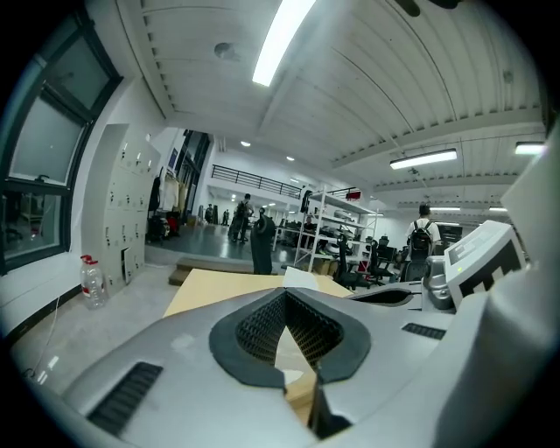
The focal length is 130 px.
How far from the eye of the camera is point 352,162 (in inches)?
96.49

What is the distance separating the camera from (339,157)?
2.676 m

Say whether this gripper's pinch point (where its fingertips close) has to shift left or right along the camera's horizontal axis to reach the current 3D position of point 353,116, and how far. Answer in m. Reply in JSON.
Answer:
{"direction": "right", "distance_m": 1.019}

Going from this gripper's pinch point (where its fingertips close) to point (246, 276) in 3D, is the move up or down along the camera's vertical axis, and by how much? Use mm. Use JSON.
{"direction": "down", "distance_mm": 283}

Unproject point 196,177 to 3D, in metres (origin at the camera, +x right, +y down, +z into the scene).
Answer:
(-3.518, -1.890, 4.682)

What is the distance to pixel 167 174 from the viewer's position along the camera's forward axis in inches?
81.56

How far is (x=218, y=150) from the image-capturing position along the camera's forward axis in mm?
4414

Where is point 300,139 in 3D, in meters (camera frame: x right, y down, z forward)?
(0.350, -1.665, 2.357)

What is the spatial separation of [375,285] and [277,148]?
377.5cm

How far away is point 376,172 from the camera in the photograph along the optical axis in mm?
2840

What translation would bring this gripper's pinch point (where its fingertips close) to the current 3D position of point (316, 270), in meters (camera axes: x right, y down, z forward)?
(0.702, 0.954, 2.567)

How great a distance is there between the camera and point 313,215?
2.623 m

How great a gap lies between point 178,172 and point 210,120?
7.687ft

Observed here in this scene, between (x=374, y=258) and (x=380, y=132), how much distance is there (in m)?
2.564

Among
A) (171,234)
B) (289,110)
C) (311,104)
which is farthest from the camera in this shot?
(171,234)

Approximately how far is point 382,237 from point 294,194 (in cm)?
444.7

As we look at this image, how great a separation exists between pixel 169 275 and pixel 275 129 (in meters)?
3.150

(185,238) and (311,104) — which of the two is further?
(185,238)

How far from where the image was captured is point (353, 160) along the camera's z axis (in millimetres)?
2429

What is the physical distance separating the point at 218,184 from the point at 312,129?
393.3 centimetres

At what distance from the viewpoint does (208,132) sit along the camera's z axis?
2.011m

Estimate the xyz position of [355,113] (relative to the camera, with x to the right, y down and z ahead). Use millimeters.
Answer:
(1022, -1550, 1399)

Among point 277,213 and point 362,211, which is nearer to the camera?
point 362,211

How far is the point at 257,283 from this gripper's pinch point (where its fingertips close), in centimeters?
71.6

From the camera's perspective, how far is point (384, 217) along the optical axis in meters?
5.208

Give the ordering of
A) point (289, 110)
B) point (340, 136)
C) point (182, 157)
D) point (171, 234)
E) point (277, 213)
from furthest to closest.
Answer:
1. point (277, 213)
2. point (182, 157)
3. point (171, 234)
4. point (340, 136)
5. point (289, 110)

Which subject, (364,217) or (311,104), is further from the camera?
(364,217)
